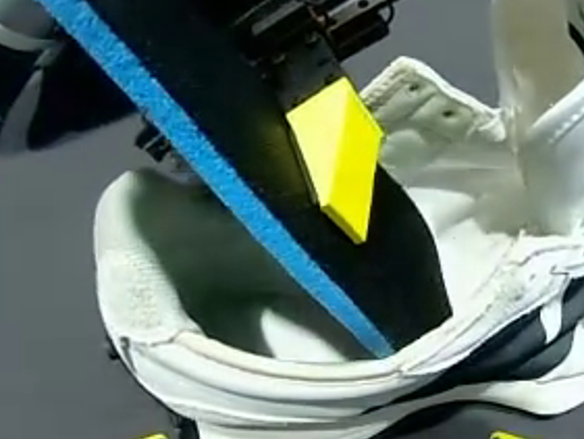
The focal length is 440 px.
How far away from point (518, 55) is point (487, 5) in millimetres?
379

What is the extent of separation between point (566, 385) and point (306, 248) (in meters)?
0.139

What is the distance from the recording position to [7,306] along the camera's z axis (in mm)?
249

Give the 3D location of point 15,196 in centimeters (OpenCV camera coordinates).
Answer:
(-23.0, -2.7, 31.6)

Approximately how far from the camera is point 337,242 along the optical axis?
109 millimetres

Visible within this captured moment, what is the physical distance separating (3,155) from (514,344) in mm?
438

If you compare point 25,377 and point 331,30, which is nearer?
point 331,30

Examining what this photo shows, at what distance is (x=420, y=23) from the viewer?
15.33 inches

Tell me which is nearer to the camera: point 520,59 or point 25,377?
point 520,59

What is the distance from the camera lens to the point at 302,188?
107 mm

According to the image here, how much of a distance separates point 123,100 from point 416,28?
27.7 cm

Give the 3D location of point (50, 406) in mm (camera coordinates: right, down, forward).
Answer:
(-136, 97, 202)

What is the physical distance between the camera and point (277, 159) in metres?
0.103

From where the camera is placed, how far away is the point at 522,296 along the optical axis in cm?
10.1

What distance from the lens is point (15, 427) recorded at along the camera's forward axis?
0.196 m

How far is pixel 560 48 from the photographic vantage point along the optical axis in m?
0.105

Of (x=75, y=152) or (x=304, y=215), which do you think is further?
(x=75, y=152)
